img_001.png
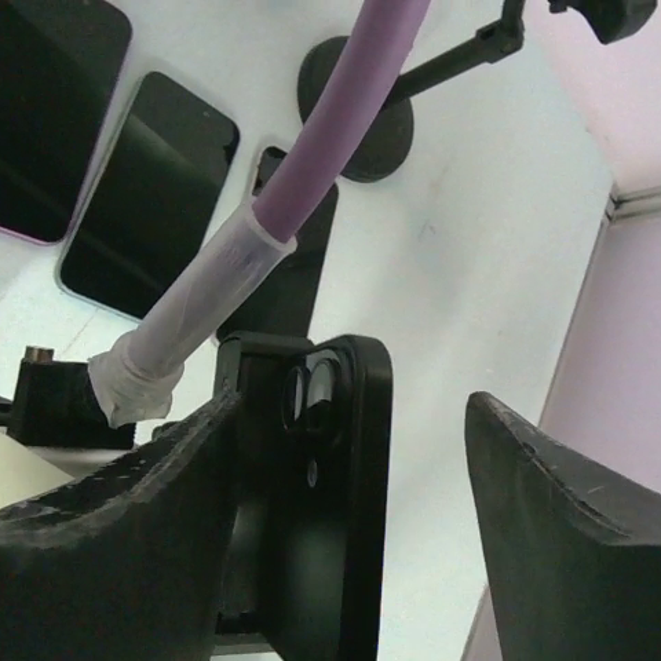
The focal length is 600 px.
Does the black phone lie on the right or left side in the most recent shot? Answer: Left
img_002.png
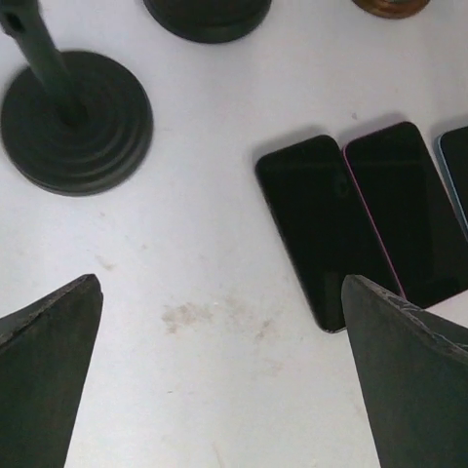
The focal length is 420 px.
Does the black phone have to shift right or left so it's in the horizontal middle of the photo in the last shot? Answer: Left
